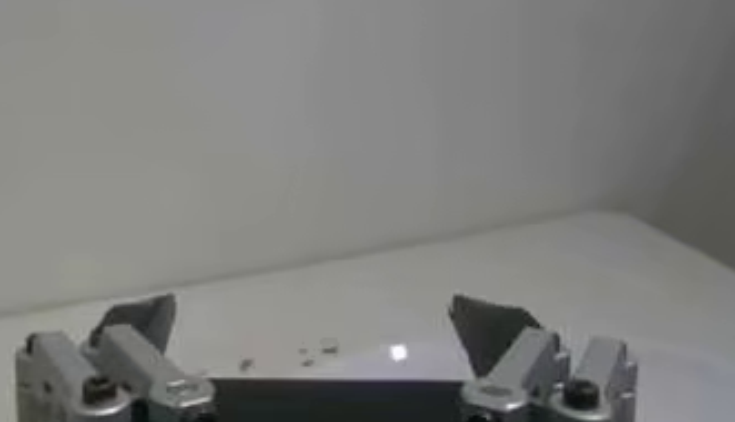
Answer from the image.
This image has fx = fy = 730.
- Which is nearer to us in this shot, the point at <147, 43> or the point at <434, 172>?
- the point at <147, 43>
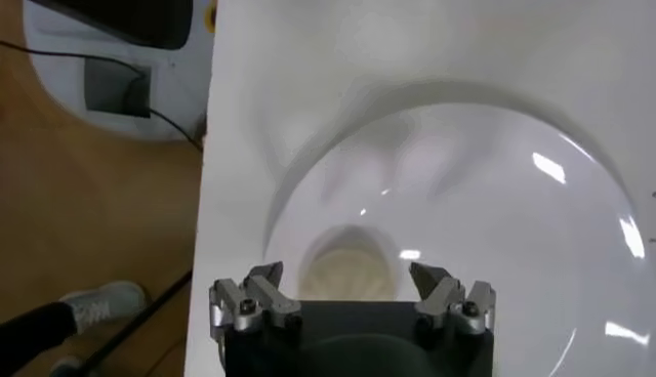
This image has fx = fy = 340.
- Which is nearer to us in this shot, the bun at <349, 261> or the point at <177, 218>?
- the bun at <349, 261>
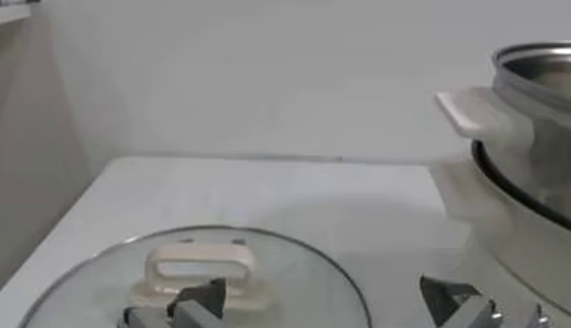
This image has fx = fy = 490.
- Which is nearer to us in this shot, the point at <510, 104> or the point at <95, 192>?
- the point at <510, 104>
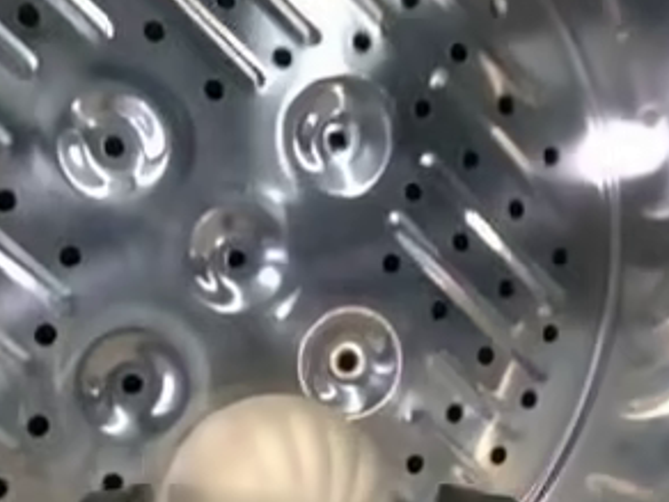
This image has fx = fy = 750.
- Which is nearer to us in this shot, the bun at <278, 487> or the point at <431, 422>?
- the bun at <278, 487>
